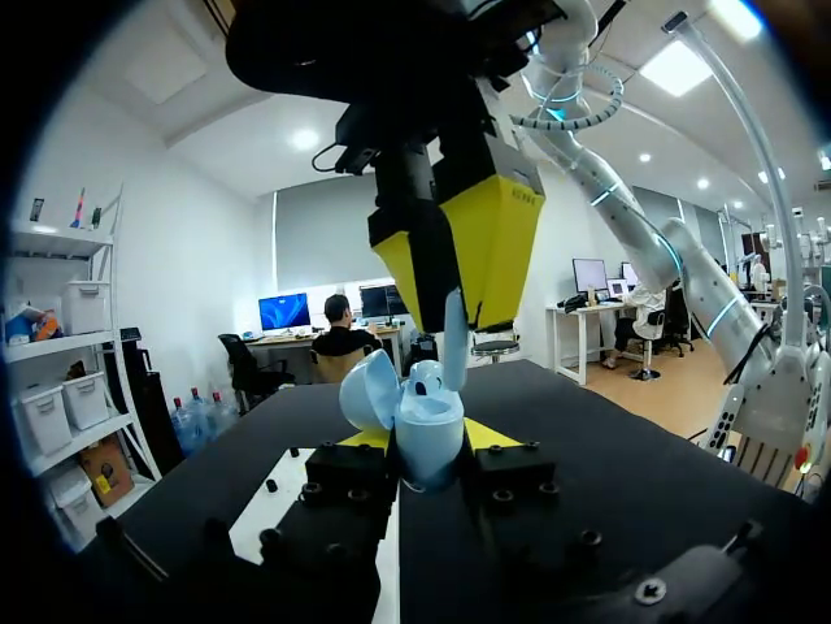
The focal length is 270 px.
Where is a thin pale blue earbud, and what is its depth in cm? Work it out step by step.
Position in the image: (452, 341)
Edges: (452, 390), (459, 289)
Span in the image = √((459 - 452)² + (390 - 289)²) = 101 px
Actual span ≈ 3.1 cm
Distance = focal length · actual span / span in the image = 270 · 3.1 / 101 = 8.3 cm
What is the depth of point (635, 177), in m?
2.606
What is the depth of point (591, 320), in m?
2.646
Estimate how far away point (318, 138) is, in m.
1.911
